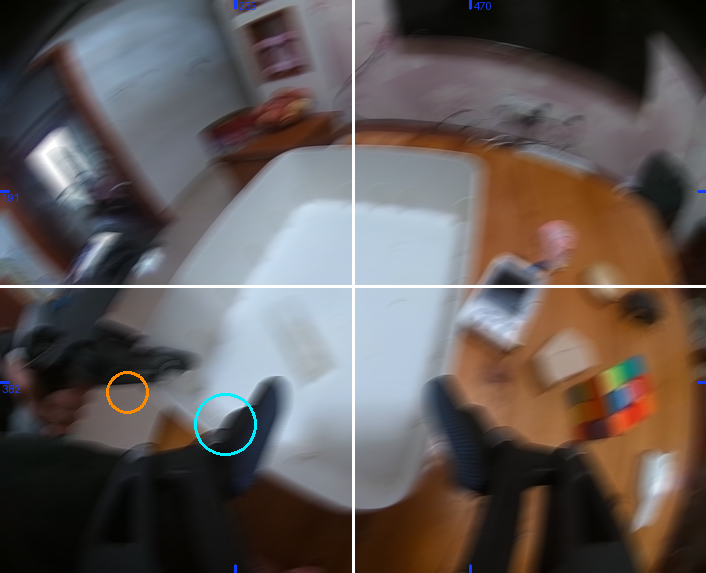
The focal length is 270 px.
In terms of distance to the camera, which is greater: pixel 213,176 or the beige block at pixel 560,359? Pixel 213,176.
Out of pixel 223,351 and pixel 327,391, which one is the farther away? Pixel 223,351.
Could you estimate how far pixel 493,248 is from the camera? 28.4 cm.
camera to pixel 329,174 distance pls 31.9 cm.
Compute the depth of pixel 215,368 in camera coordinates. 26.5 cm.
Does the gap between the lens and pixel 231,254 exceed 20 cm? Yep.
